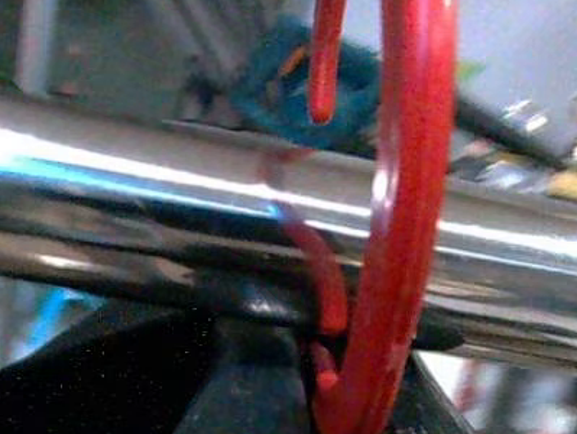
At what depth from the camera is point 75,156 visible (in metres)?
0.079

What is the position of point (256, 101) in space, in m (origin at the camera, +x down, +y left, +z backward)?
(-0.151, 0.043, -0.783)

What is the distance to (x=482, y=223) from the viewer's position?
83 mm

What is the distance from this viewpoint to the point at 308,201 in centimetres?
7.9

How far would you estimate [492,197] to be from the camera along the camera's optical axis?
0.284 feet

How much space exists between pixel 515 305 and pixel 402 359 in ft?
0.114

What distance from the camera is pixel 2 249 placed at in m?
0.079

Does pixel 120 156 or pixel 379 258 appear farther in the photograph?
pixel 120 156

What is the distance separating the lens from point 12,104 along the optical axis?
83 millimetres

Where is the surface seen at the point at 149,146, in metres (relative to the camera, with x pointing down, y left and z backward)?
(-0.010, 0.020, -0.082)

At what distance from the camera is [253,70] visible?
0.787 meters

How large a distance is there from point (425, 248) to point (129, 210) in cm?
4.2

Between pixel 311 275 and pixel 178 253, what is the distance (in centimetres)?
1.8

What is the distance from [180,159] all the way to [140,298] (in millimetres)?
21

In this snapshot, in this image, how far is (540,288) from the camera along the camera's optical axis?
8.3 centimetres

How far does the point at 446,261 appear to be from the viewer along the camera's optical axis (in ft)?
0.266

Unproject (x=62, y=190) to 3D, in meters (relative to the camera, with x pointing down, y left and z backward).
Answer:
(-0.004, 0.031, -0.078)

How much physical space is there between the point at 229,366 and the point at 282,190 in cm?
2.5

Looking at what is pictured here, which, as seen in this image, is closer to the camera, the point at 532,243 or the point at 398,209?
the point at 398,209
